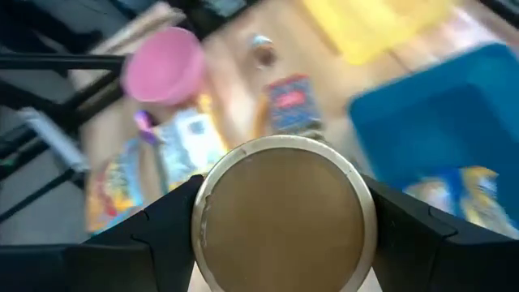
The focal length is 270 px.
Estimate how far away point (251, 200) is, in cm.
8.3
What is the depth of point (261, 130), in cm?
43.2
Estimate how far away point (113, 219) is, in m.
0.428
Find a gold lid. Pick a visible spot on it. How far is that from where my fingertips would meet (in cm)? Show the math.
Where the fingertips would meet: at (283, 189), depth: about 10.9 cm
Gold lid: at (284, 227), depth: about 8.2 cm
Forward = object depth - fingertip depth = 8.2 - 10.9 = -2.7 cm
Right of the fingertips: about -0.2 cm
Down from the fingertips: about 0.7 cm
Total distance = sqrt(forward^2 + right^2 + down^2) = sqrt((-2.7)^2 + (-0.2)^2 + 0.7^2) = 2.8 cm
